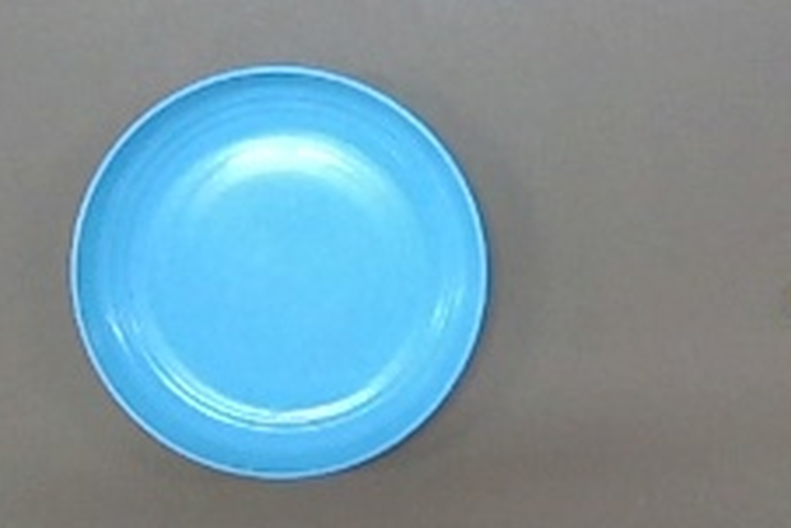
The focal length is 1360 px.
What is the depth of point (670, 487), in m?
0.684
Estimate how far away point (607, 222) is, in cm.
67.6
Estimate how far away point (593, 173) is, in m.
0.674
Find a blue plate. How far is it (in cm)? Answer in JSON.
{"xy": [281, 253], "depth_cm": 66.6}
